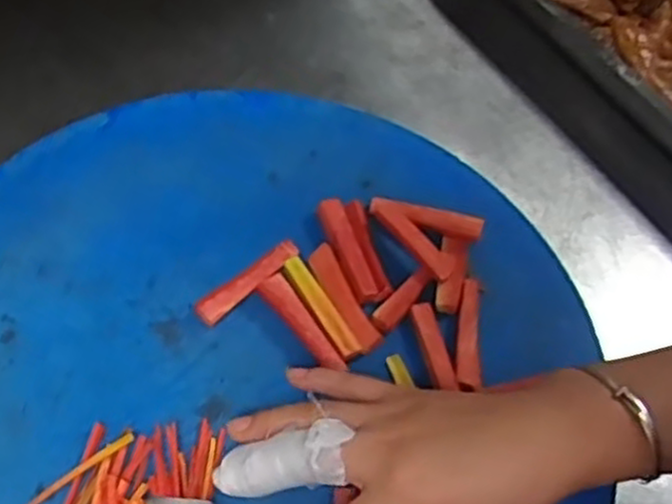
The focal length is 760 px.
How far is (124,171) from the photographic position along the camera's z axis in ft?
1.583

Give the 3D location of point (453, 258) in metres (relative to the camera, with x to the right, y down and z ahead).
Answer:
(0.071, 0.004, 0.478)

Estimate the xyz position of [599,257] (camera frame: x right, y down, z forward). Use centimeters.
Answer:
(19.8, 0.5, 60.4)

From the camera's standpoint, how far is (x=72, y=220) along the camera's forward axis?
0.463m

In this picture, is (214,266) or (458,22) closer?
(214,266)

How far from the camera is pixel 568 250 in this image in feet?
1.988

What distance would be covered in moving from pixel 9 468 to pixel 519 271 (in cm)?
32.1

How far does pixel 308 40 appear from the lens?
699 mm

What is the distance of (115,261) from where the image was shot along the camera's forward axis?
452 mm

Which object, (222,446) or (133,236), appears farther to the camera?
(133,236)

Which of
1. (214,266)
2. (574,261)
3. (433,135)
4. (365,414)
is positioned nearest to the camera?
(365,414)

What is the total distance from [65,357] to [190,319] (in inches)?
2.98

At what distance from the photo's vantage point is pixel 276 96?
1.791 ft

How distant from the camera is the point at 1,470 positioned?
1.260 ft

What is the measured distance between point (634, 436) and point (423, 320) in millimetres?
143

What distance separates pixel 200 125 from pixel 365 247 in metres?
0.148

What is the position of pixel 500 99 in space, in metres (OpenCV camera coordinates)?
(0.142, -0.133, 0.691)

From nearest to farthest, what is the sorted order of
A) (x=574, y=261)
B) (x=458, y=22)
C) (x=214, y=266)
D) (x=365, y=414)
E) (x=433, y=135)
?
(x=365, y=414)
(x=214, y=266)
(x=574, y=261)
(x=433, y=135)
(x=458, y=22)

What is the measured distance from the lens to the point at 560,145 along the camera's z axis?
2.195 feet

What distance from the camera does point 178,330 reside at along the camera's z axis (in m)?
0.437

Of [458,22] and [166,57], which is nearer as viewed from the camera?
[166,57]

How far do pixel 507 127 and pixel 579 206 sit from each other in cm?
9.5

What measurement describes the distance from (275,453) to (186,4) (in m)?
0.519
